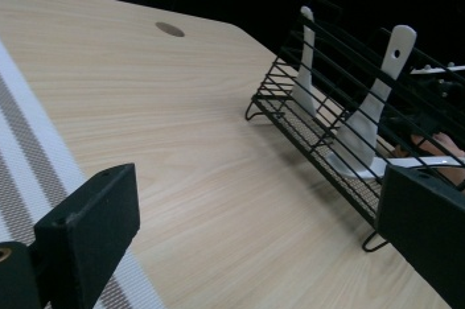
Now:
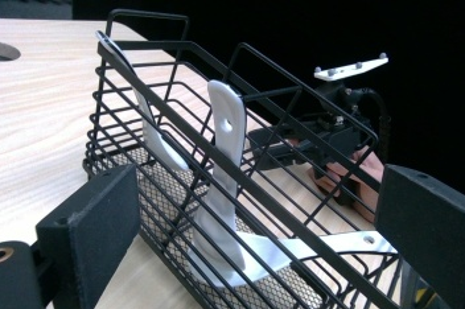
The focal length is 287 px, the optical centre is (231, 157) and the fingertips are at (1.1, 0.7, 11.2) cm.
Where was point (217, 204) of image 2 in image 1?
[369, 110]
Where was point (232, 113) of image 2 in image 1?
[405, 44]
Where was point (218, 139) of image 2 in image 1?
[385, 63]
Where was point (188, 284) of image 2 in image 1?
[329, 173]
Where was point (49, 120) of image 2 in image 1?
[213, 76]
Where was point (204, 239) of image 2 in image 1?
[343, 148]
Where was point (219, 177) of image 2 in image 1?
[377, 90]
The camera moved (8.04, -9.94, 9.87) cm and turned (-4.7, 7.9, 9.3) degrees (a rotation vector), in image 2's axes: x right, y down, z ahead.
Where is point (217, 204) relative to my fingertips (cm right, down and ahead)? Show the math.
Match in image 1: (369, 110)
Lens distortion: small
Corrected for the turn = (369, 110) rotated by (4.7, -7.9, -9.3) degrees = (315, 71)
Parallax in y = 71 - 204 = -133 px
Pixels from centre = 71 - 157 = -86 px
Depth = (focal length * move down - pixels from centre * move ahead) / parallax = (287 * (-9.94) - (-86) * 9.87) / (-133) = (-2852.78 - (-848.82)) / (-133) = -2003.96 / (-133) = 15.1 cm
Right of the camera = (x - centre x) * depth / focal length = (217 - 231) * 15.1 / 287 = -0.7 cm
Down from the camera = (y - centre y) * depth / focal length = (204 - 157) * 15.1 / 287 = 2.5 cm
Offset = (right, down, depth) - fingertips = (-0.7, 2.5, 15.1) - (1.1, 0.7, 11.2) = (-1.8, 1.8, 3.9) cm
Between the fingers? no
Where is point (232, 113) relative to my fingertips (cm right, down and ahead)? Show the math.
Match in image 1: (405, 44)
Lens distortion: small
Corrected for the turn = (405, 44) rotated by (4.7, -7.9, -9.3) degrees = (339, 1)
Parallax in y = 1 - 113 = -112 px
Pixels from centre = 1 - 157 = -156 px
Depth = (focal length * move down - pixels from centre * move ahead) / parallax = (287 * (-9.94) - (-156) * 9.87) / (-112) = (-2852.78 - (-1539.72)) / (-112) = -1313.06 / (-112) = 11.7 cm
Right of the camera = (x - centre x) * depth / focal length = (232 - 231) * 11.7 / 287 = 0.0 cm
Down from the camera = (y - centre y) * depth / focal length = (113 - 157) * 11.7 / 287 = -1.8 cm
Offset = (right, down, depth) - fingertips = (0.0, -1.8, 11.7) - (1.1, 0.7, 11.2) = (-1.1, -2.5, 0.5) cm
Between the fingers? no
